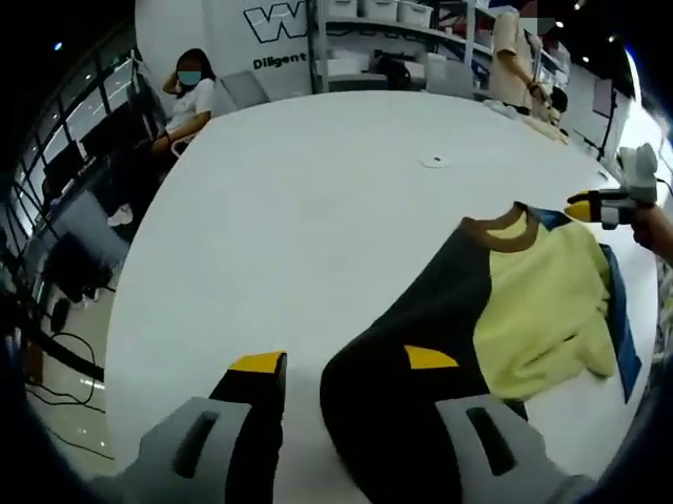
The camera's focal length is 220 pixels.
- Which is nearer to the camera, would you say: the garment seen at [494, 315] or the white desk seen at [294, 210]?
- the garment
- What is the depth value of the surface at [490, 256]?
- 180 millimeters
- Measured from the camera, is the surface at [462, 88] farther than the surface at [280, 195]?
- yes
